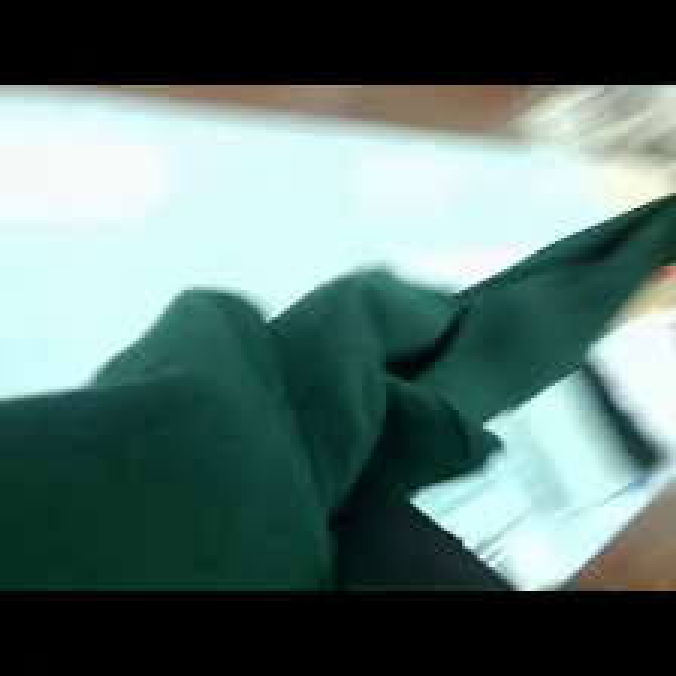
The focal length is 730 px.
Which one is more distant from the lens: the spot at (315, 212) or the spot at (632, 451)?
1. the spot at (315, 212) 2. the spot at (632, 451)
2

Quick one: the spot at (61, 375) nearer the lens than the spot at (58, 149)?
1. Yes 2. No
1

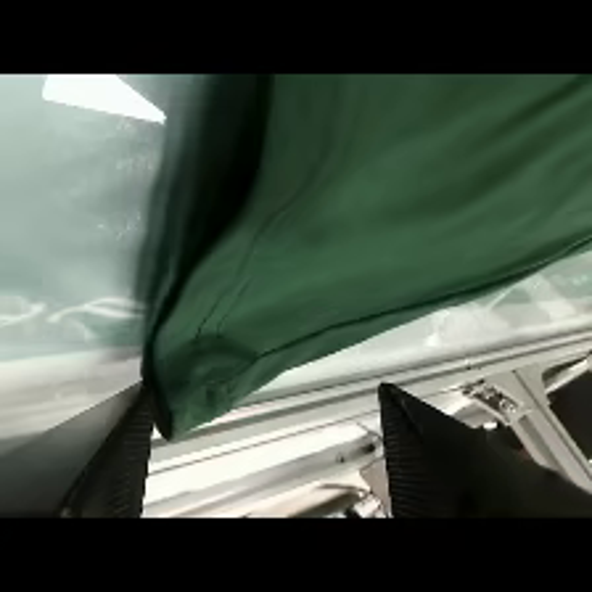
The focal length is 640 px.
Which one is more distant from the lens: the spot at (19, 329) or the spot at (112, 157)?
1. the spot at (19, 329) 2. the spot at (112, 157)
1

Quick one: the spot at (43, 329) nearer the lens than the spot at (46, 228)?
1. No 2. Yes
1

